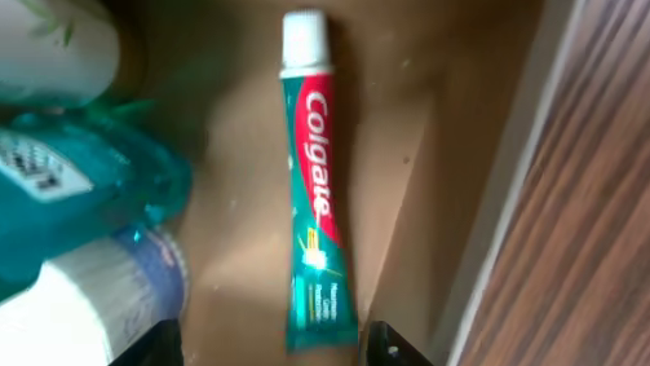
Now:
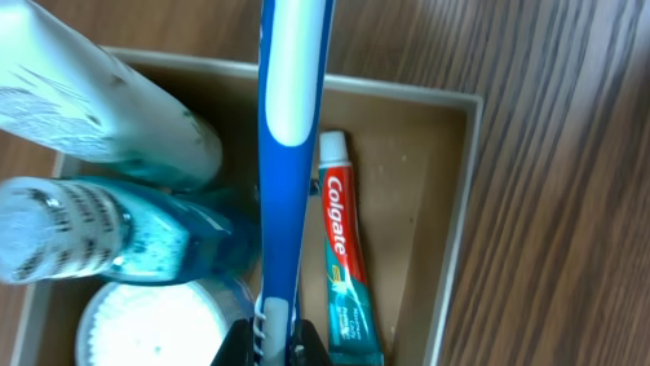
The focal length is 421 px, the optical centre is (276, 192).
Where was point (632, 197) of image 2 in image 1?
out of view
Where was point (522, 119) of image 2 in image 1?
[606, 0]
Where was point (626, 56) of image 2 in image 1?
out of view
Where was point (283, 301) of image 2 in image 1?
moved
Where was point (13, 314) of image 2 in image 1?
out of view
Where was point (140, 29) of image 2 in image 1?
out of view
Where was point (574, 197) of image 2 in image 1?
out of view
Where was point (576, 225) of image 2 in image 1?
out of view
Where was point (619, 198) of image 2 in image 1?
out of view
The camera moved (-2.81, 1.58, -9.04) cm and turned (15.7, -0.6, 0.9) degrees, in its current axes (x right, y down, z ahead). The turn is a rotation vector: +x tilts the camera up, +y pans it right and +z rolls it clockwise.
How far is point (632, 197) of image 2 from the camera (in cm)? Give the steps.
Match in image 1: out of view, so can't triangulate
Depth by eye ≈ 24.6 cm
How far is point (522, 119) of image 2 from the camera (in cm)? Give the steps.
Match in image 1: (606, 0)
Lens distortion: small
With the camera's turn undone = (606, 0) rotated by (-15.7, 0.6, -0.9) degrees = (584, 121)
Shift in x = 584 - 522 = 62 px
Pixels from centre = 584 - 276 = 308 px
Depth = (focal length * move right - pixels from centre * move ahead) / shift = (421 * (-2.81) - 308 * (-9.04)) / 62 = (-1183.01 - (-2784.32)) / 62 = 1601.31 / 62 = 25.8 cm
